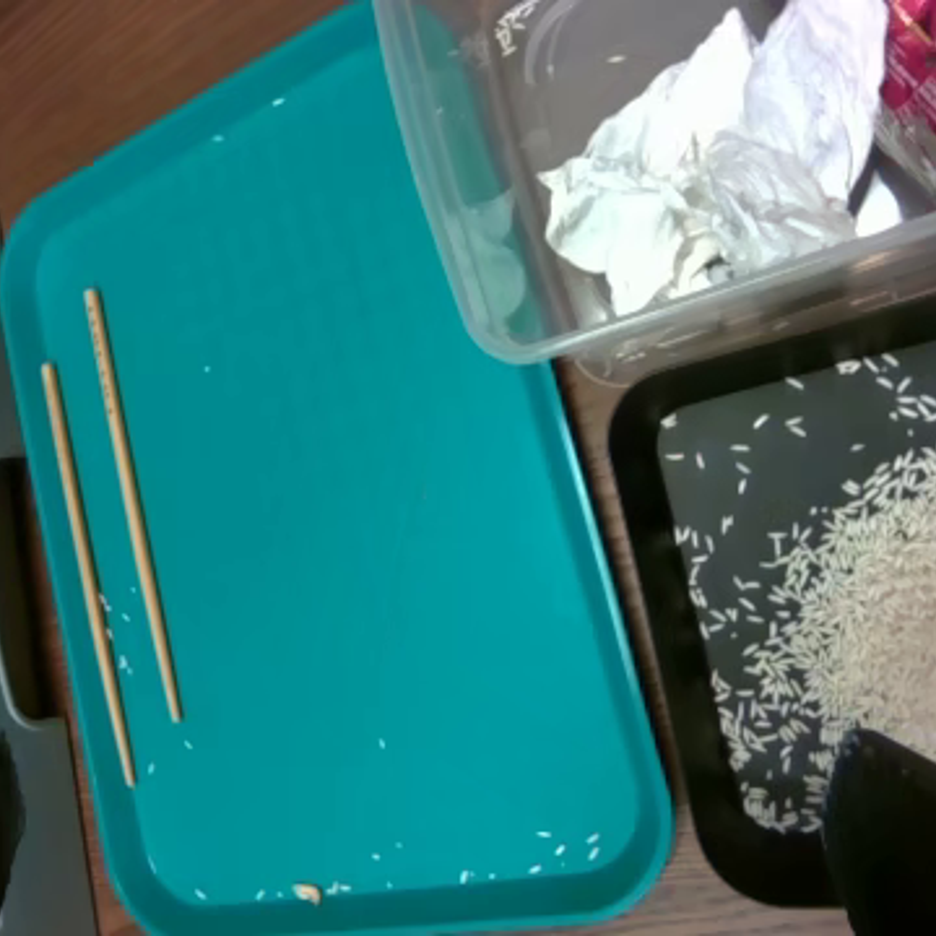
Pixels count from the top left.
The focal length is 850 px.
Projected onto the approach axis, the distance from the fingertips to the chopstick near x=94, y=300 comes to 0.391 meters.
Compared with the fingertips, the chopstick near x=94, y=300 sits off to the side by 0.183 meters to the left.
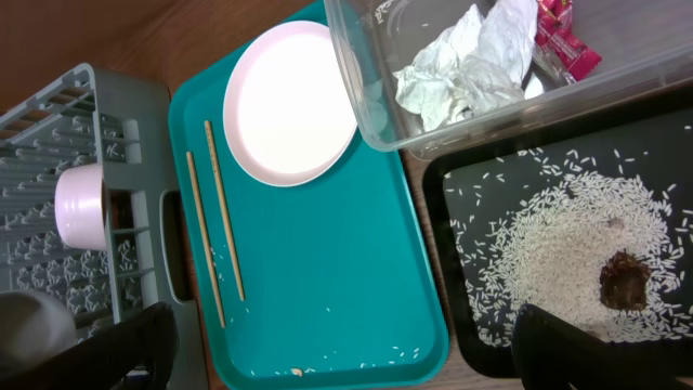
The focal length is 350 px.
Projected onto the approach axis, the distance from the fingertips to the plate near x=289, y=119 comes to 0.336 meters.
Compared with the fingertips, the paper near x=460, y=80 sits off to the side by 0.097 meters to the right.
